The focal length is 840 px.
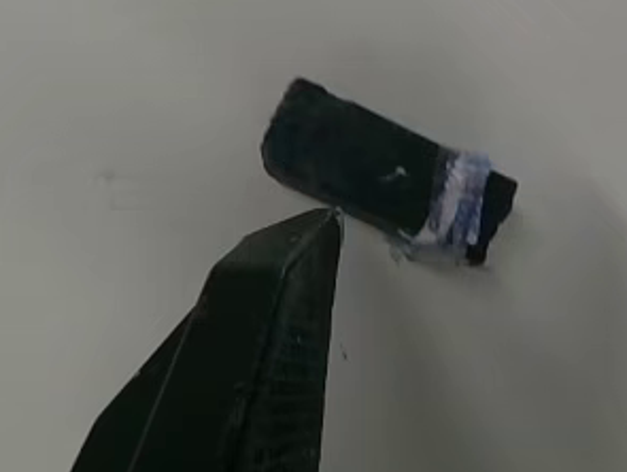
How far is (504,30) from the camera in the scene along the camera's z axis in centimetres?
14.6

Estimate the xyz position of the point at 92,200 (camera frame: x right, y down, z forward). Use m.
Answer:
(-0.032, -0.005, 0.129)

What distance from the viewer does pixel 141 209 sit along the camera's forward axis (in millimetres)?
130

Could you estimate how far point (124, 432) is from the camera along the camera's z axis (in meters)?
0.069

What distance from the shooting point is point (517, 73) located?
0.146 metres

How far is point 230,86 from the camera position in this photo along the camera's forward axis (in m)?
0.135

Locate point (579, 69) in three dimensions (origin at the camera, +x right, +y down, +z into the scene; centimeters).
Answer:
(4.9, -3.1, 14.9)

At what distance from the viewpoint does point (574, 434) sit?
13.0 cm

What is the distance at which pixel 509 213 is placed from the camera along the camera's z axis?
13.2 centimetres

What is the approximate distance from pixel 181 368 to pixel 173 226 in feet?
0.201

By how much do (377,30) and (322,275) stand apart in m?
0.059

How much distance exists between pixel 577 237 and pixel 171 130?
0.070 m

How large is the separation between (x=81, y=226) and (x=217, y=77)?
1.19 inches

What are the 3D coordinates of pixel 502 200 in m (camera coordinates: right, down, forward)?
(0.030, -0.005, 0.131)

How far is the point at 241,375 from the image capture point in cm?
6.9

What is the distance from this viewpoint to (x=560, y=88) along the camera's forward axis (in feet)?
0.483
